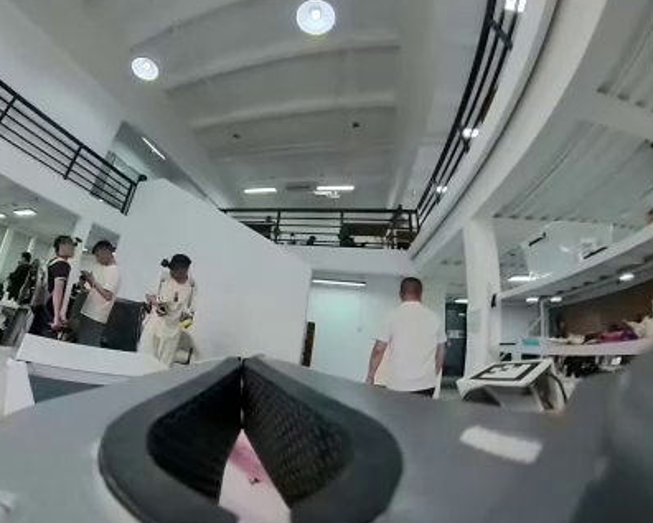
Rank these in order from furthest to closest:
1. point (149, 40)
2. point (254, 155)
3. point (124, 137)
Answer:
point (254, 155)
point (124, 137)
point (149, 40)

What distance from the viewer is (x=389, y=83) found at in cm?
446.3

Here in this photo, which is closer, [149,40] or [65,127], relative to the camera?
[65,127]

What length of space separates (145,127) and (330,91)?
4.064 metres

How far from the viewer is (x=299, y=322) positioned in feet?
10.865

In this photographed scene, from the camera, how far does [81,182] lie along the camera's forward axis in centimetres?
279.0

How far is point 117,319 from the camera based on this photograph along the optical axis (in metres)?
2.620

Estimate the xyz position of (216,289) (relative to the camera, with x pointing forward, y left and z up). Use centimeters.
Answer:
(329.3, 152.9, -42.5)

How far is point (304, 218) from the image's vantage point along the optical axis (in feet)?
16.934

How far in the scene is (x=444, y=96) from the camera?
381.6 centimetres

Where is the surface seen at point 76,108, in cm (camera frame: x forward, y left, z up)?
(234.9, 407.3, 267.7)

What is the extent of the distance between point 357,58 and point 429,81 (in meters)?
1.423

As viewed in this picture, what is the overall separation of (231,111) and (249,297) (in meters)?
4.366

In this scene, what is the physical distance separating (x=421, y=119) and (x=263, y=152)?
3.848m

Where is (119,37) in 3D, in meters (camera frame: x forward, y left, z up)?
(2.528, 3.594, 4.390)

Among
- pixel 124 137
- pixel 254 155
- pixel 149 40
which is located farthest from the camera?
pixel 254 155

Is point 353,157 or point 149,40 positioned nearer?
point 149,40

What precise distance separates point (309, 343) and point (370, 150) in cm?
477.2

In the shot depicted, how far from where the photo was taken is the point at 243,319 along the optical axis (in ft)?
10.569

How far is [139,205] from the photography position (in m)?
3.734

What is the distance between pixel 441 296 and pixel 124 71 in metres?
8.100

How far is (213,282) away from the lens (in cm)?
331.1
